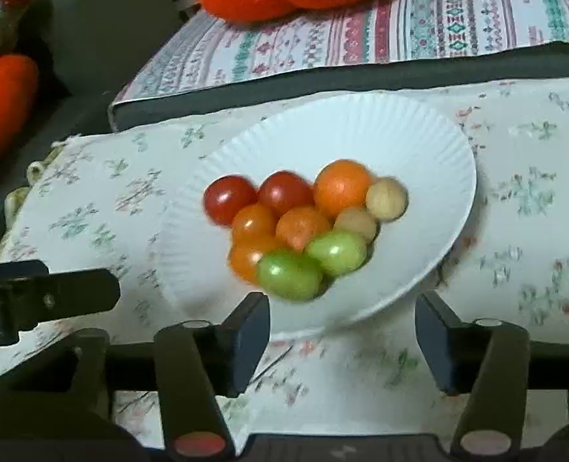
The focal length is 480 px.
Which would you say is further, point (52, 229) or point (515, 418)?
point (52, 229)

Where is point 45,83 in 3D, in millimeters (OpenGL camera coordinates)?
(-385, 222, -678)

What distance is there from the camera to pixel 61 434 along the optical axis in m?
0.058

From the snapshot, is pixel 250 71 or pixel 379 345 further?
pixel 250 71

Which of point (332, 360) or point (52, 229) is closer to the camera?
point (332, 360)

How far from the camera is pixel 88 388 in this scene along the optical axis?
72 millimetres

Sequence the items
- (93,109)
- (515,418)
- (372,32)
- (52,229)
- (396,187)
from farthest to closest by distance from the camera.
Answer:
(93,109) → (52,229) → (372,32) → (396,187) → (515,418)

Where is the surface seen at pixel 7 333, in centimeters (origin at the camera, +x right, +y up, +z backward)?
(-9.5, -3.6, -14.4)

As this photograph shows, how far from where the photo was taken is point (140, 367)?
0.291 feet

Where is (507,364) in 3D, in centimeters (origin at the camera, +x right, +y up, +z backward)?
(3.8, -2.4, -7.6)

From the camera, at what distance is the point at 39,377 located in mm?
75

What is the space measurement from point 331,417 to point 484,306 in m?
0.101

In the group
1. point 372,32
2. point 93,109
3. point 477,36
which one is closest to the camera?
point 477,36

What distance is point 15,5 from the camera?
0.526 metres

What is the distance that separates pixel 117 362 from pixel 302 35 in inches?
16.90

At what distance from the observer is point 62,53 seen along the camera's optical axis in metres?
0.622

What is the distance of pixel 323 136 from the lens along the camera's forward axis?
0.361 metres

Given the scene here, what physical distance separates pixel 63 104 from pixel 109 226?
29.9cm

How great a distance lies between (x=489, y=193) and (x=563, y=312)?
106 mm

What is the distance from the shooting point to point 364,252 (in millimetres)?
264

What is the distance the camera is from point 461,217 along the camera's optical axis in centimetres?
23.8

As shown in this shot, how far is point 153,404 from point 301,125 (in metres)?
0.230

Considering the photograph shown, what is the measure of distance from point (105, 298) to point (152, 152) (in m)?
0.304
